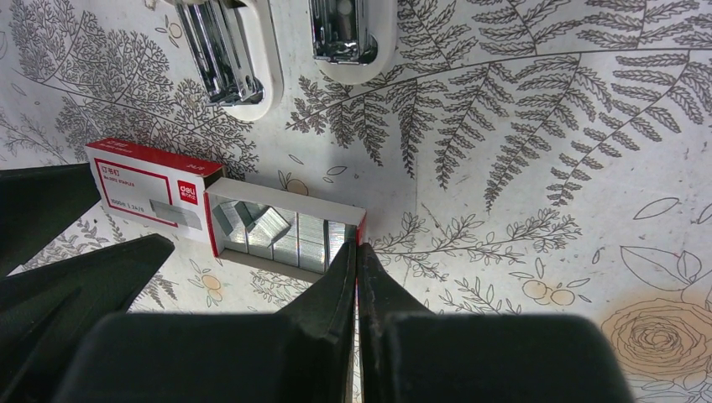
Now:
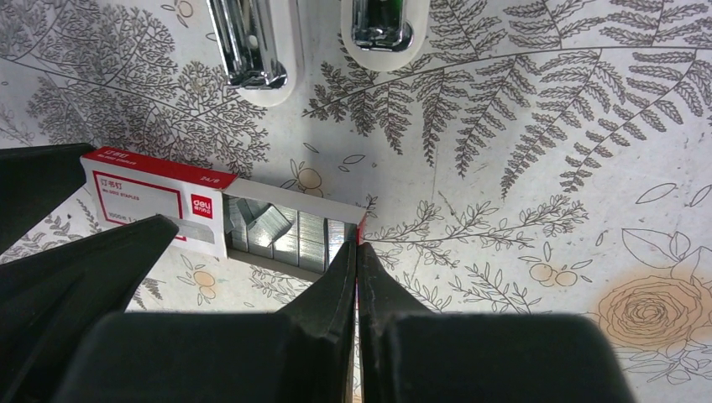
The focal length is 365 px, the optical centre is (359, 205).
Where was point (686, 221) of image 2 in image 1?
[694, 239]
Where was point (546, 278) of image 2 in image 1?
[540, 296]
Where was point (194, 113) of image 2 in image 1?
[190, 127]
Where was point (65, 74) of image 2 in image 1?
[83, 93]
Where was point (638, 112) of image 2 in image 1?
[628, 121]
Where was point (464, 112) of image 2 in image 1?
[441, 122]
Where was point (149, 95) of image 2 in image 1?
[152, 111]
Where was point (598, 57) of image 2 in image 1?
[577, 62]
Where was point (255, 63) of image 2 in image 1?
[231, 80]
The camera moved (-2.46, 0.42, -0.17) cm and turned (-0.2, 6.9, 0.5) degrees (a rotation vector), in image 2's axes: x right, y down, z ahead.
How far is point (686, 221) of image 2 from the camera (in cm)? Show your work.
In image 1: (694, 239)
Lens distortion: small
Without the rotation = (694, 239) rotated by (0.2, -6.9, -0.5) degrees = (621, 232)
Shift in x = 621 - 686 = -65 px
Pixels from centre = 621 - 359 = 262 px
Depth = (focal length * move right - pixels from centre * move ahead) / shift = (365 * (-2.46) - 262 * (-0.17)) / (-65) = (-897.9 - (-44.54)) / (-65) = -853.36 / (-65) = 13.1 cm
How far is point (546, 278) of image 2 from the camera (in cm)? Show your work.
In image 1: (540, 296)
Lens distortion: small
Without the rotation = (540, 296) rotated by (0.2, -6.9, -0.5) degrees = (489, 289)
Shift in x = 489 - 546 = -57 px
Pixels from centre = 489 - 359 = 130 px
Depth = (focal length * move right - pixels from centre * move ahead) / shift = (365 * (-2.46) - 130 * (-0.17)) / (-57) = (-897.9 - (-22.1)) / (-57) = -875.8 / (-57) = 15.4 cm
